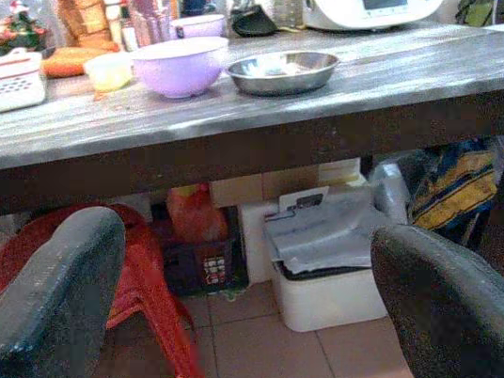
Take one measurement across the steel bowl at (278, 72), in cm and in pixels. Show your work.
Physical span ≈ 12.9 cm
Edge pixels: (232, 77), (333, 68)
Span in the image = √((333 - 232)² + (77 - 68)²) = 101 px
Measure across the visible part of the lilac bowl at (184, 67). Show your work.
Physical span ≈ 12.4 cm
Edge pixels: (135, 74), (225, 62)
Span in the image = √((225 - 135)² + (74 - 62)²) = 91 px
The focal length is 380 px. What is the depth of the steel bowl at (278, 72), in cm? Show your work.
Depth = focal length × physical span / span in the image = 380 × 12.9 / 101 = 48.5 cm
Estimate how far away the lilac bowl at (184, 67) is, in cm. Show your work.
Depth = focal length × physical span / span in the image = 380 × 12.4 / 91 = 51.8 cm
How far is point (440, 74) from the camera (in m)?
0.496
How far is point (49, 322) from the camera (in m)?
0.061
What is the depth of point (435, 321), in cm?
7.4
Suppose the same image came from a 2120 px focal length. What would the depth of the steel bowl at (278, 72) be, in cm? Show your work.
Depth = focal length × physical span / span in the image = 2120 × 12.9 / 101 = 270.8 cm
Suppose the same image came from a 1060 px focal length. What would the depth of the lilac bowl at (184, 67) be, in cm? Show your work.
Depth = focal length × physical span / span in the image = 1060 × 12.4 / 91 = 144.4 cm
